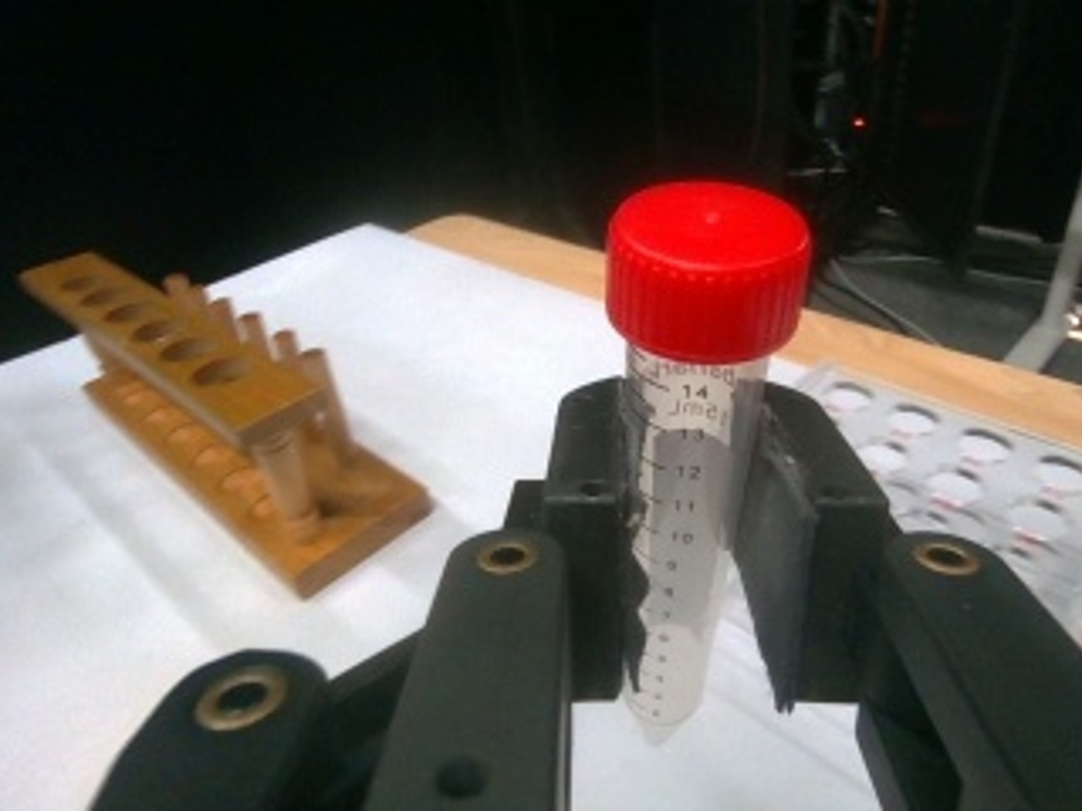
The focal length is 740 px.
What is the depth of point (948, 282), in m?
1.83
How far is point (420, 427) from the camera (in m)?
0.39
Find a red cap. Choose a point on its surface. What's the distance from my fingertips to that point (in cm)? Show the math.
Where the fingertips would meet: at (668, 447), depth ≈ 11.2 cm
Red cap: at (708, 241), depth ≈ 5.9 cm
Ahead = object depth − fingertip depth = 5.9 − 11.2 = -5.3 cm
Right of the fingertips ≈ -0.1 cm
Down from the fingertips ≈ -2.0 cm
Total distance = √(ahead² + right² + down²) = √((-5.3)² + (-0.1)² + (-2.0)²) = 5.7 cm
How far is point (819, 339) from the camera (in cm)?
47.8
